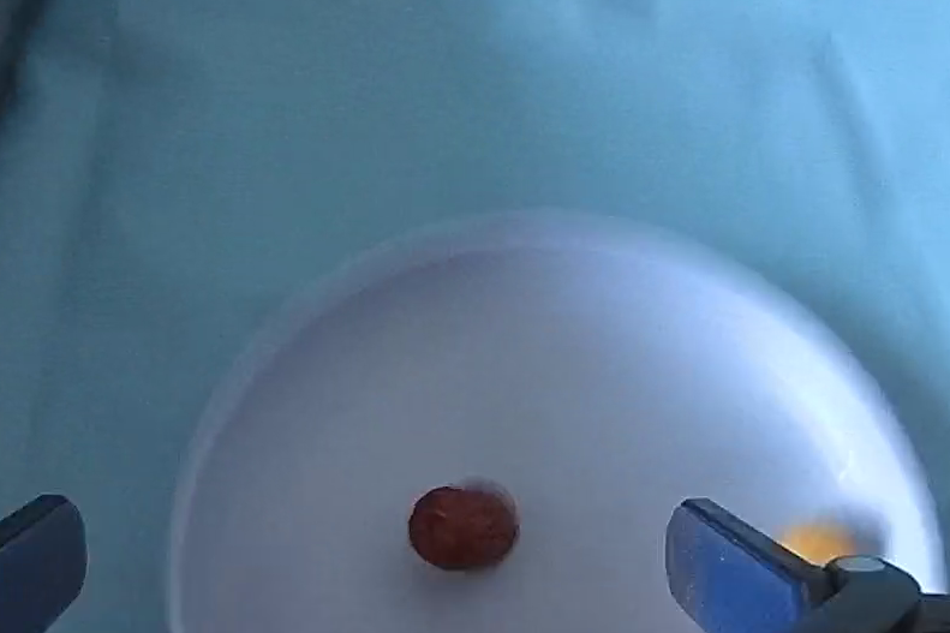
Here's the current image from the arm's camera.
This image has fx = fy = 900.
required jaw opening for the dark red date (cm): 2.8
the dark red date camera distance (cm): 20.9
